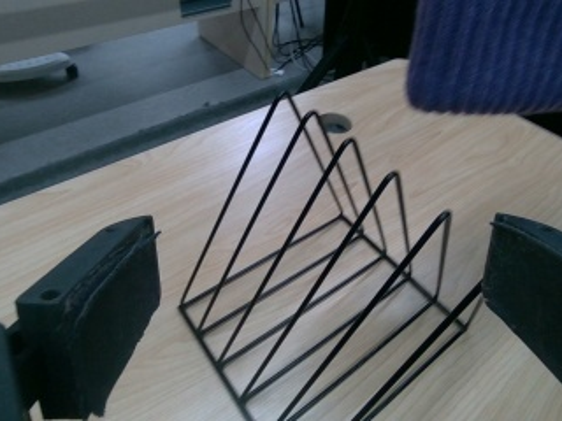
Along the camera's viewing axis, the spot at x=424, y=311 is 33.6 centimeters out.
From where the picture was taken, the spot at x=65, y=169 is about 127.7 centimeters away.
Looking through the camera, the spot at x=74, y=23 is about 116.3 centimeters away.
The distance between the lens and the spot at x=153, y=332 is 30.9 centimeters.
From the spot at x=424, y=311 to the spot at x=525, y=274 it is 27.6 centimeters.
The distance between the lens and the spot at x=525, y=274 is 8.1 centimeters.
